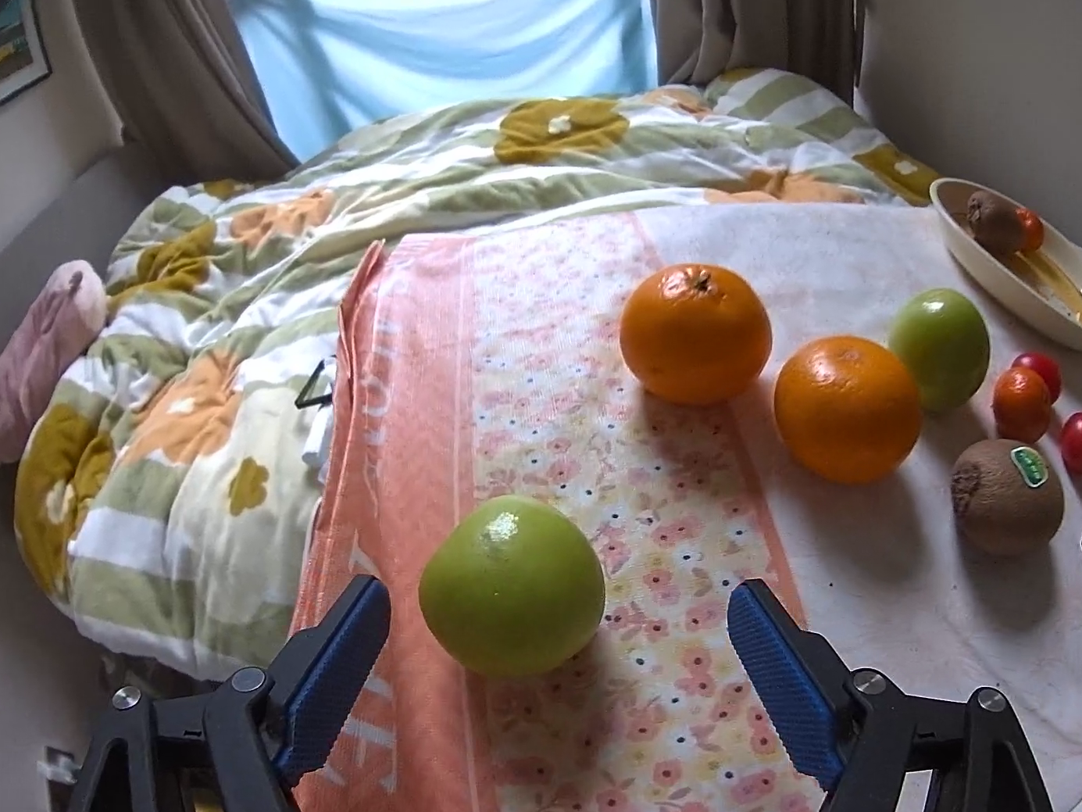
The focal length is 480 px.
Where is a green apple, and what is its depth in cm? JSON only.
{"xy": [510, 584], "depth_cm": 11.5}
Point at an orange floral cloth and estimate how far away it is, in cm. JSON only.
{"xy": [565, 794], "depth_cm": 11.9}
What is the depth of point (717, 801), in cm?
11.1
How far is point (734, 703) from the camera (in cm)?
12.8
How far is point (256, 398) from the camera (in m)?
0.52
